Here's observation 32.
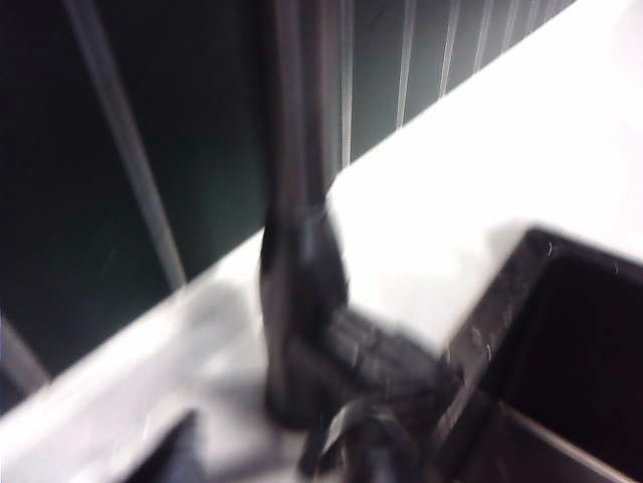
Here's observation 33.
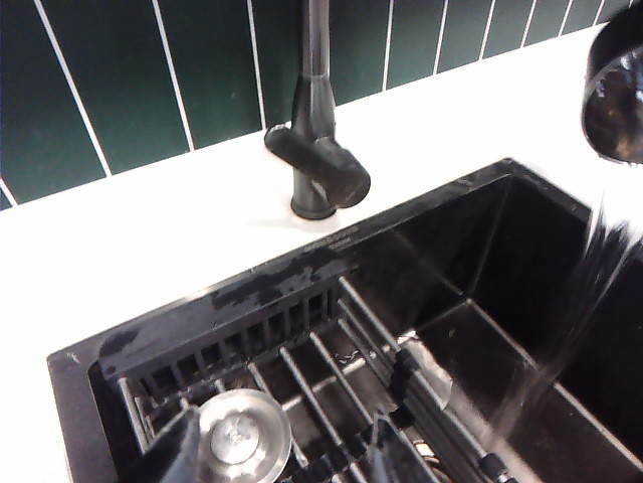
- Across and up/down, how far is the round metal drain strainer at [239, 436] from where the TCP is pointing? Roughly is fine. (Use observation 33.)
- Left: 6 centimeters; down: 22 centimeters.
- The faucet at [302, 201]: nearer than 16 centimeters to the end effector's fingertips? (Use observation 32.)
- Yes.
